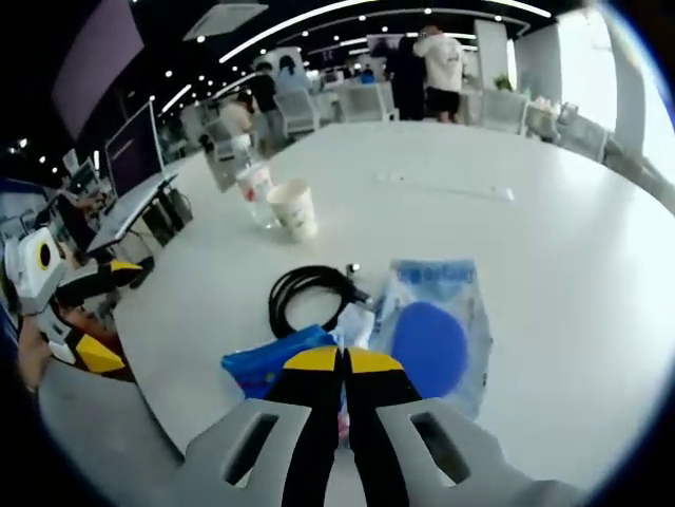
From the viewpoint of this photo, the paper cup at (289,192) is 33.9 centimetres away.
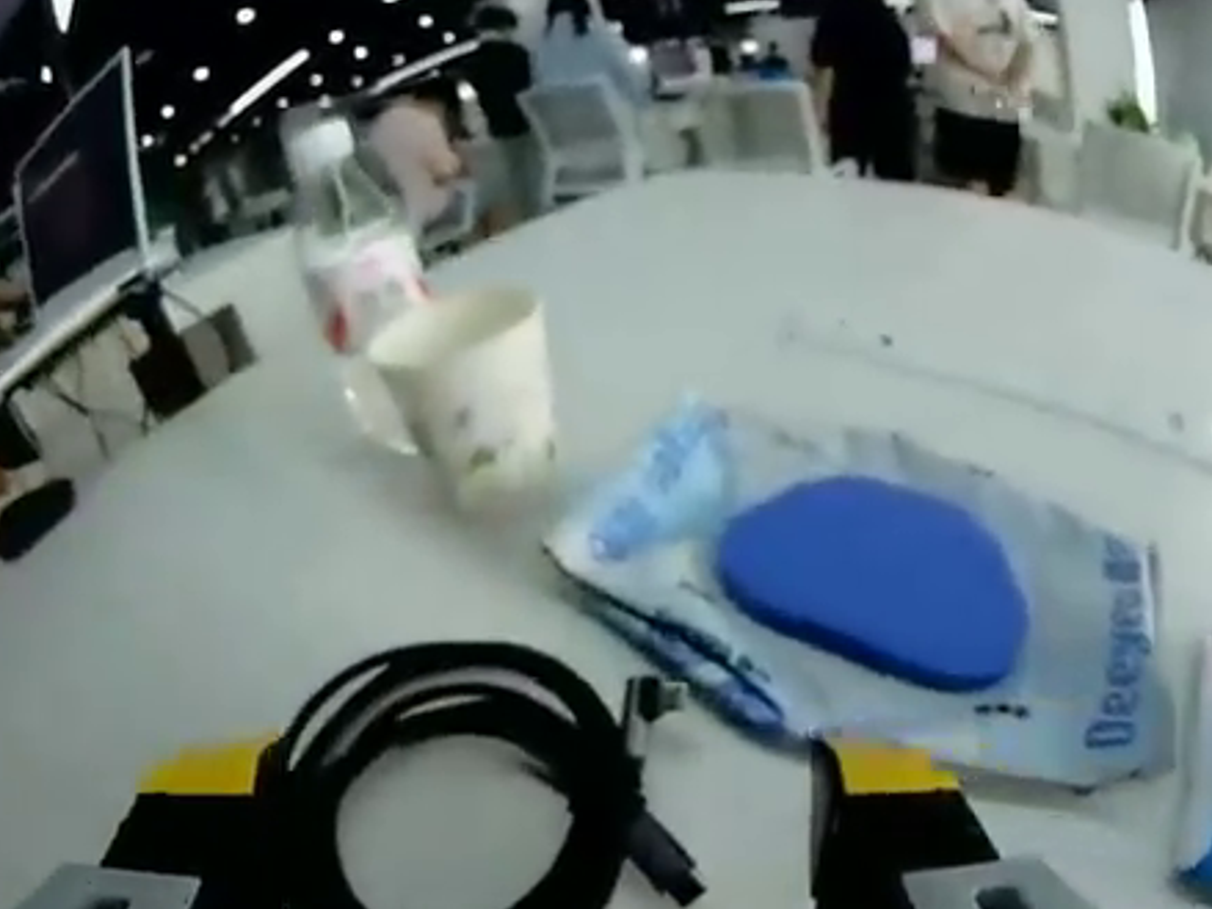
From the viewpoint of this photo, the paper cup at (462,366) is 19.4 centimetres away.
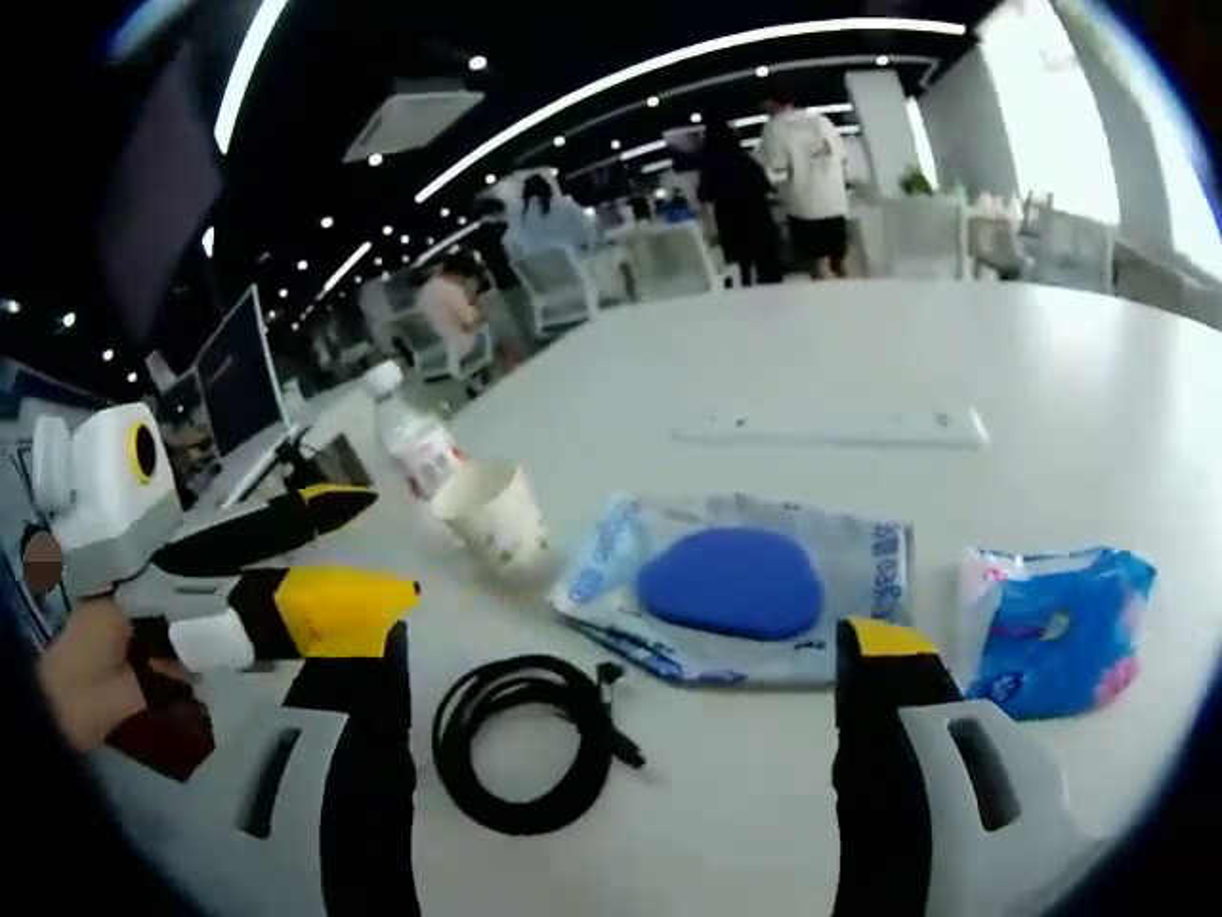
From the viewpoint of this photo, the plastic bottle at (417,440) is 28.8 centimetres away.
